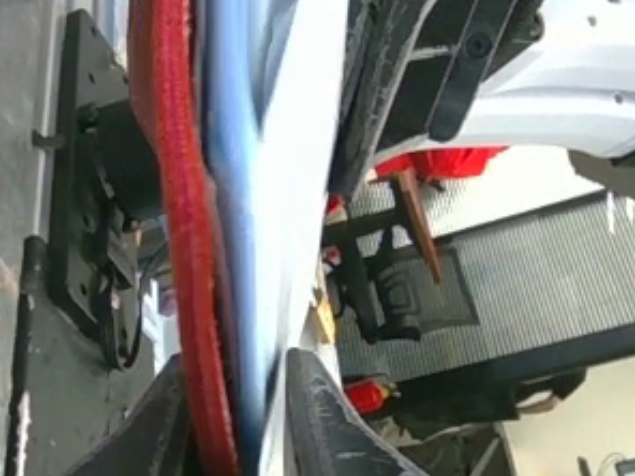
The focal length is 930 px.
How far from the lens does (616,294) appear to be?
4555 mm

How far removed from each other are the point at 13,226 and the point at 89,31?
170mm

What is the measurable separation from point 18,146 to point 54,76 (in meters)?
0.076

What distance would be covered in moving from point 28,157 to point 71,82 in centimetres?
7.3

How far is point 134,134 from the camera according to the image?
45.1cm

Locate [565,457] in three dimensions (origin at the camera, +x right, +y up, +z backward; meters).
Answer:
(1.129, -1.012, -4.322)

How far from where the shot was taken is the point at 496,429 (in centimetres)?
439.5

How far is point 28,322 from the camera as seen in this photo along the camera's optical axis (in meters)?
0.370

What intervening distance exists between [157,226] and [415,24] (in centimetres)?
32.0

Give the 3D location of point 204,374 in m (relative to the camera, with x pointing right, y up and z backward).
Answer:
(-0.014, -0.016, -0.111)

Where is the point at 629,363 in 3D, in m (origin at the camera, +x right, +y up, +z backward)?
(1.461, -0.593, -4.458)

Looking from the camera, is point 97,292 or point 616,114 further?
point 616,114

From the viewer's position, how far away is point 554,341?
4.475m

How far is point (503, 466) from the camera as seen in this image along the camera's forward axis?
4.338 meters

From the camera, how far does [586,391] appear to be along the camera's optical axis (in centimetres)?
443.0

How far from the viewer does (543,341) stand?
4487 mm

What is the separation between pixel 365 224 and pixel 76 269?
131.45 inches

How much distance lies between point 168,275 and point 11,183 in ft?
0.535

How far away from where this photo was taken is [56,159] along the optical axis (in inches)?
17.26
